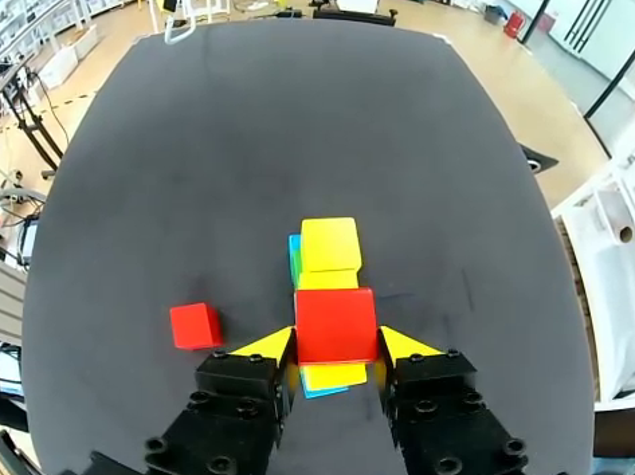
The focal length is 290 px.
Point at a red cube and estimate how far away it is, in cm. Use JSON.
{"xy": [334, 325], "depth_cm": 10.9}
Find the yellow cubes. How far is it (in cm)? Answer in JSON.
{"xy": [332, 244], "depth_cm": 15.3}
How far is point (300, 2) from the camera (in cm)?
223.9
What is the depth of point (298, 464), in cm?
16.0
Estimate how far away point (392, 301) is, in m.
0.235
